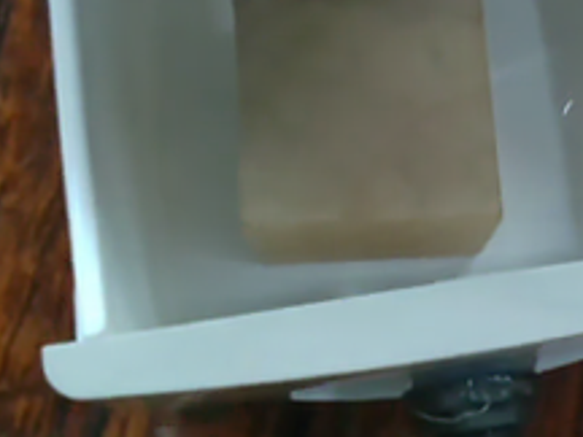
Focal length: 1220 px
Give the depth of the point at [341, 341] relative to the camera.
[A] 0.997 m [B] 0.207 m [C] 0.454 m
B
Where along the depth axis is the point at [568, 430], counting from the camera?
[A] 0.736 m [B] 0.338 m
B
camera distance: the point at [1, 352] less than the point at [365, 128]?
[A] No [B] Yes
A
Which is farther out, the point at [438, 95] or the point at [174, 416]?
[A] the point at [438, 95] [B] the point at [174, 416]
B
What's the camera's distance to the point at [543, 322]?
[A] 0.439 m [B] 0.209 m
B
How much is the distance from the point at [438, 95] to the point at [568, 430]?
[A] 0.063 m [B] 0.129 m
B
